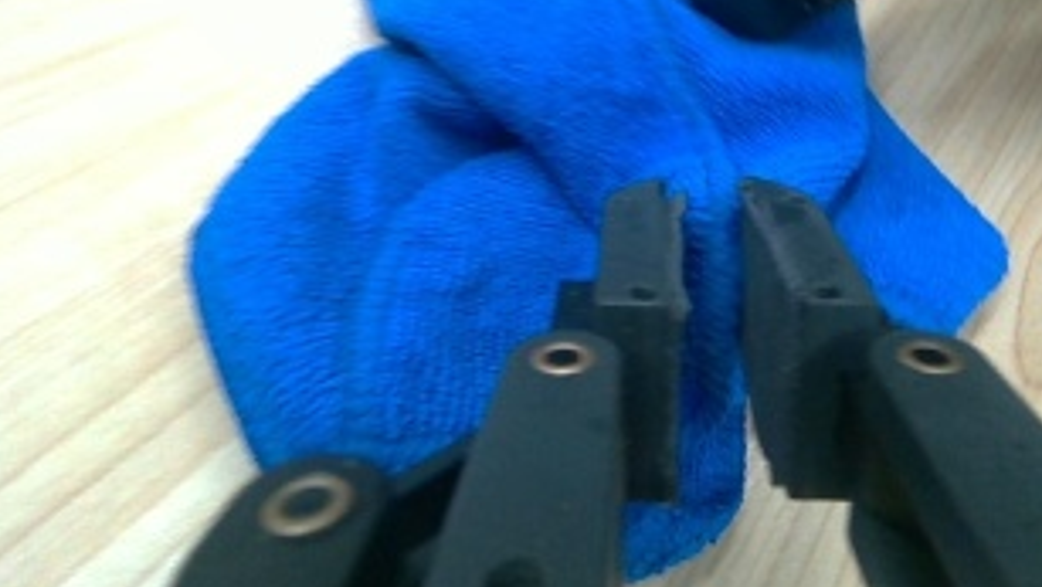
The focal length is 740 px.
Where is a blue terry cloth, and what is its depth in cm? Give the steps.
Position in the image: (551, 89)
Opposite edges: (224, 383), (732, 38)
Span in pixels = sqrt((732 - 224)^2 + (383 - 38)^2) = 614 px
Actual span ≈ 11.1 cm
Depth = focal length * actual span / span in pixels = 740 * 11.1 / 614 = 13.4 cm
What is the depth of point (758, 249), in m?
0.091
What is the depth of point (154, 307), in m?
0.142
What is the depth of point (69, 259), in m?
0.147
